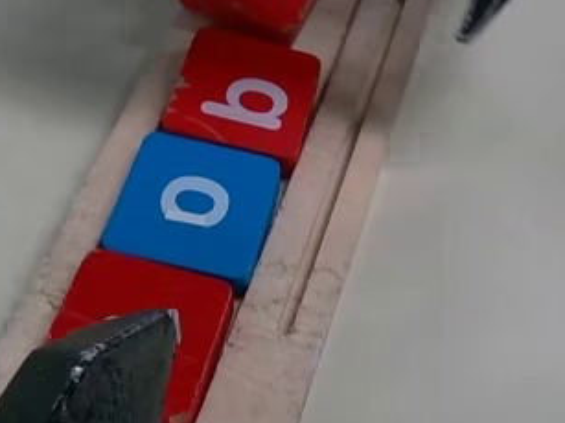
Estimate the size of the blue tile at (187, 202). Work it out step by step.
Physical size: about 3.2 cm
Edge pixels: (125, 182), (268, 229)
Size in the image = sqrt((268 - 125)^2 + (229 - 182)^2) = 151 px
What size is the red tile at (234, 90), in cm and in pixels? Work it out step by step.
Physical size: about 3.1 cm
Edge pixels: (183, 71), (310, 120)
Size in the image = sqrt((310 - 183)^2 + (120 - 71)^2) = 136 px
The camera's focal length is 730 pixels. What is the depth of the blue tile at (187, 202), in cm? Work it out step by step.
Depth = focal length * physical size / size in the image = 730 * 3.2 / 151 = 15.5 cm
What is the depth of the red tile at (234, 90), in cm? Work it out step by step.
Depth = focal length * physical size / size in the image = 730 * 3.1 / 136 = 16.6 cm
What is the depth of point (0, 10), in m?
0.181
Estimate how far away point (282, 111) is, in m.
0.167
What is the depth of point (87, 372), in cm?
7.5
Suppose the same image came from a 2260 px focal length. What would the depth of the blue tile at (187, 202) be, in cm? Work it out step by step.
Depth = focal length * physical size / size in the image = 2260 * 3.2 / 151 = 47.9 cm
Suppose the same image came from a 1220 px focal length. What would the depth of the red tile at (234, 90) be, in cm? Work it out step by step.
Depth = focal length * physical size / size in the image = 1220 * 3.1 / 136 = 27.8 cm
